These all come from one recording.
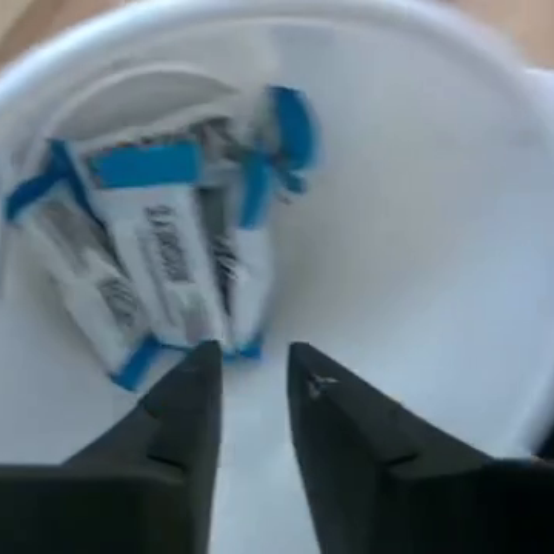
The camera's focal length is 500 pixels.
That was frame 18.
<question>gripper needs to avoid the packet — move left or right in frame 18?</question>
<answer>right</answer>
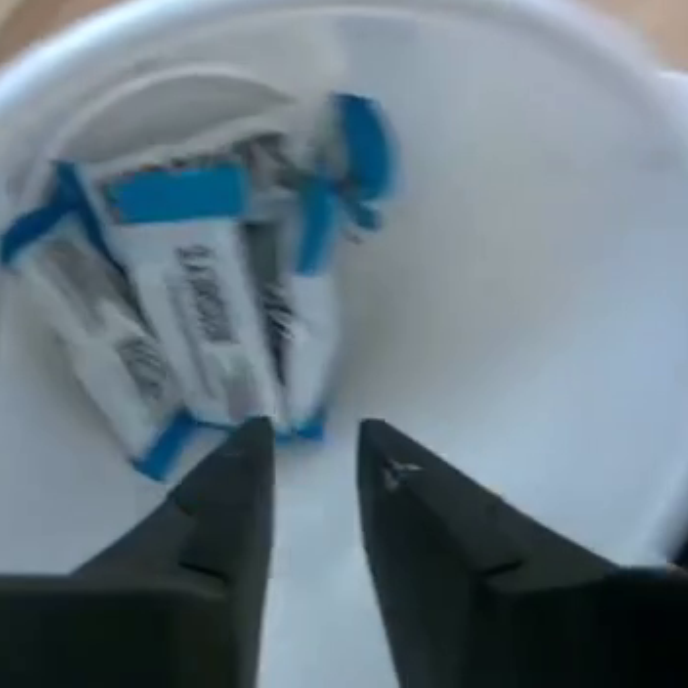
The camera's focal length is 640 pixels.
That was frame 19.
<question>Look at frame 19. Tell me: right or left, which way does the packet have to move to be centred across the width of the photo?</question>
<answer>right</answer>
